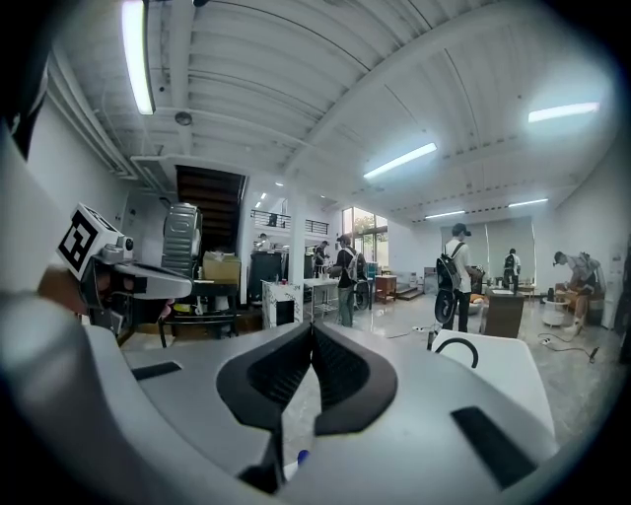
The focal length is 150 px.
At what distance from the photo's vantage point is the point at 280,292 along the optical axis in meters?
2.020

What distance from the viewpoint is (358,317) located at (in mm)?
2937

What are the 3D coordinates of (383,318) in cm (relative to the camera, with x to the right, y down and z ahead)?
(139.8, 140.6, 279.5)

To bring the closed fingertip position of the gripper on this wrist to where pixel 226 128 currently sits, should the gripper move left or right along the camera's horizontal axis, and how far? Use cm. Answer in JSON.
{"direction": "left", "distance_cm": 124.9}

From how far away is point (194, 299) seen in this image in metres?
1.799

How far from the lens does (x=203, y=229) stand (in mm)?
3223

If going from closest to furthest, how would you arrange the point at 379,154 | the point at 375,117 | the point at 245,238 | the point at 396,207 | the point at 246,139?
the point at 375,117 → the point at 246,139 → the point at 379,154 → the point at 245,238 → the point at 396,207

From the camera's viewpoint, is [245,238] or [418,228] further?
[418,228]

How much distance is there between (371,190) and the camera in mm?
3232

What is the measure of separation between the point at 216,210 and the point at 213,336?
2.652m

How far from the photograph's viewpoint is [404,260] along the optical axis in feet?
16.488

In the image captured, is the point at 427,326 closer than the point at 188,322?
No

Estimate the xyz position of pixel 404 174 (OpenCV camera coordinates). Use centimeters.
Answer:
(177.8, -153.1, 253.5)

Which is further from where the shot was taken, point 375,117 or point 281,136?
point 281,136

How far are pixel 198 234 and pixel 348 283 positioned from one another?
8.679ft

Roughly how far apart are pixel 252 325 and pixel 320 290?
147.0 centimetres

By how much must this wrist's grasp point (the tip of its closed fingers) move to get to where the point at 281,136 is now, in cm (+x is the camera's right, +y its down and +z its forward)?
(-49.6, -172.5, 174.1)

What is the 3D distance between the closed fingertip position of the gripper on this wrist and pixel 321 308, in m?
2.989

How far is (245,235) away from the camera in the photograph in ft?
8.318

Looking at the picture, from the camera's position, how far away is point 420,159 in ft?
6.621

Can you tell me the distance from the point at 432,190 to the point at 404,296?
3.142 meters

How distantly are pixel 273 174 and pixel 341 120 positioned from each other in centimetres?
148.4

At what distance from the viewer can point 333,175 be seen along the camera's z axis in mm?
2861

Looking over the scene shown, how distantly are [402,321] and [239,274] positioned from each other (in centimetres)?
312.9

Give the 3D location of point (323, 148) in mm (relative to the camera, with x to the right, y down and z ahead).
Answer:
(129, -1635, 2113)

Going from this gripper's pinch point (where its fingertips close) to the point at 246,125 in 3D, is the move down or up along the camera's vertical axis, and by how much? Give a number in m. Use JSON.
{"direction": "up", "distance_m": 1.757}

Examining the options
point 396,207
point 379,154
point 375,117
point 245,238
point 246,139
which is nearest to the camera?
point 375,117
